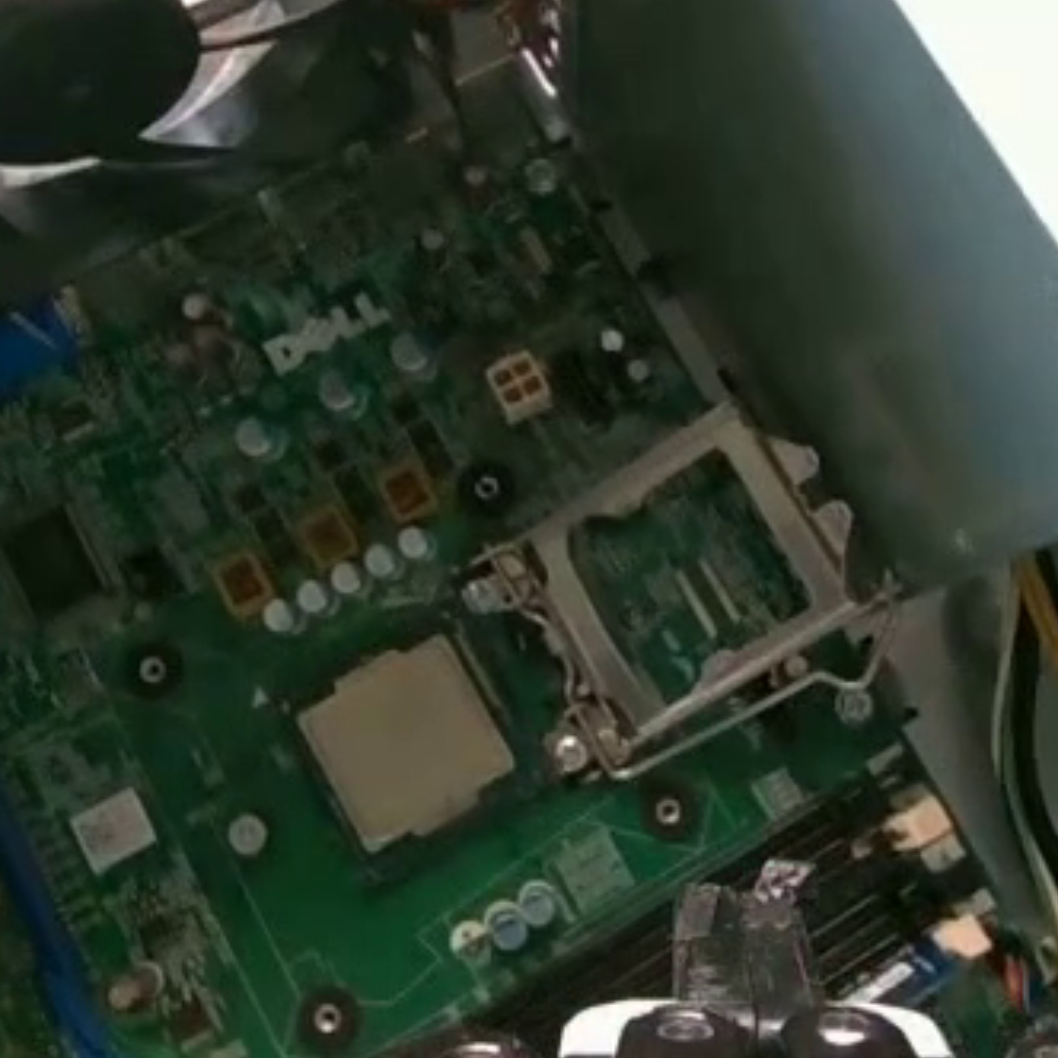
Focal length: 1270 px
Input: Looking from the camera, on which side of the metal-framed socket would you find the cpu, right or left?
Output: Left
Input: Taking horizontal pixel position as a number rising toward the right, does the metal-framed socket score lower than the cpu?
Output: No
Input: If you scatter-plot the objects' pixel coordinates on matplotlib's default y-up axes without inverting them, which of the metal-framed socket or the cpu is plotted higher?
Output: The cpu
